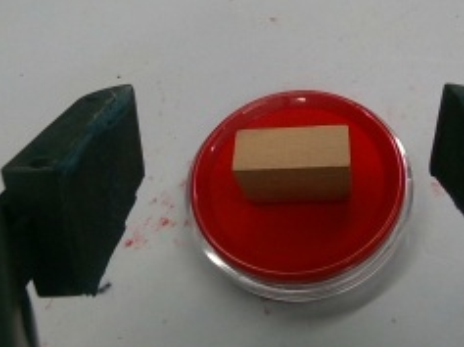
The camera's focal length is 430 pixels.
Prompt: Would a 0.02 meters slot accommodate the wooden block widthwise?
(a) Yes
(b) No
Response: (b)

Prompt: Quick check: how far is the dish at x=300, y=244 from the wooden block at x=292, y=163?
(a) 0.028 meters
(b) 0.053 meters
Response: (a)

